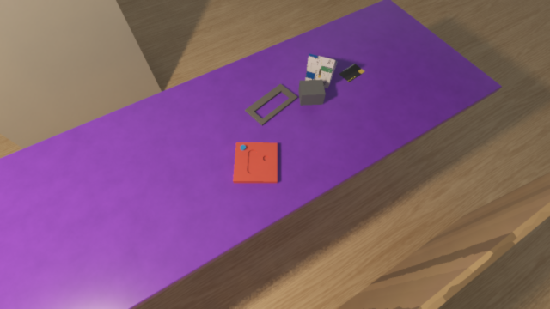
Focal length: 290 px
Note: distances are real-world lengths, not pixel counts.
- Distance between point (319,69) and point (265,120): 25.4 cm
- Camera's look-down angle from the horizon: 61°
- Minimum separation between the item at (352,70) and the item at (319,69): 2.1 cm
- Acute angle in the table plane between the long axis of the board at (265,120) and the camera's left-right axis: 44°
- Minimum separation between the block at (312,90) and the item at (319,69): 1.6 cm
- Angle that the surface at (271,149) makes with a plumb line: 90°
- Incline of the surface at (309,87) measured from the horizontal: 0°
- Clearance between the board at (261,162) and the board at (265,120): 7.3 cm
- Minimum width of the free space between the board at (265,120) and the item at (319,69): 7.4 cm
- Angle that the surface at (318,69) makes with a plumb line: 0°
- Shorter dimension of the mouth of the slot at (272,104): 4.3 cm
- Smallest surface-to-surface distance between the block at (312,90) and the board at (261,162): 18.0 cm
